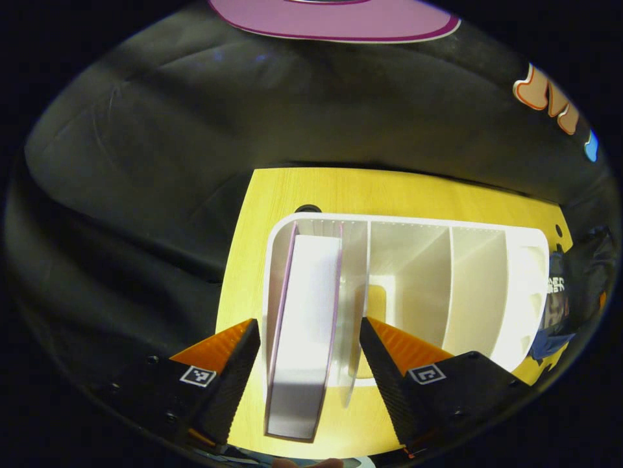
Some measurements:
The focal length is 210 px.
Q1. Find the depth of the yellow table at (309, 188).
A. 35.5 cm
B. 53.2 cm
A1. A

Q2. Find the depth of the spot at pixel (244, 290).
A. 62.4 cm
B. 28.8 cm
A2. B

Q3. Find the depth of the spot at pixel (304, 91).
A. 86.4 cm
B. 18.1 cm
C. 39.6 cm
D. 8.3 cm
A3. B

